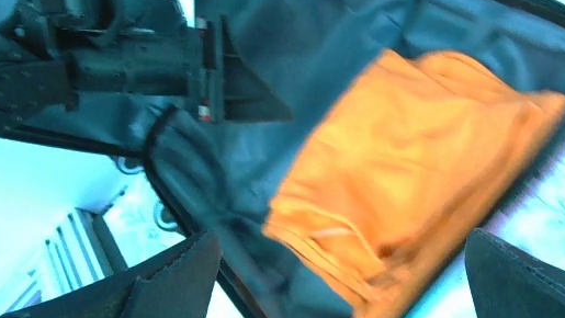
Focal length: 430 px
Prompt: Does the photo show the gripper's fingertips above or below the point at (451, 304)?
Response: above

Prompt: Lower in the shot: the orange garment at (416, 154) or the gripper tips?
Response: the gripper tips

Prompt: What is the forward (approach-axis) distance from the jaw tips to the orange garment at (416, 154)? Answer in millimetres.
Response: 226 mm

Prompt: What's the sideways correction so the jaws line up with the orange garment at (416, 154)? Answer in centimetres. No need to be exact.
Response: 8 cm to the right

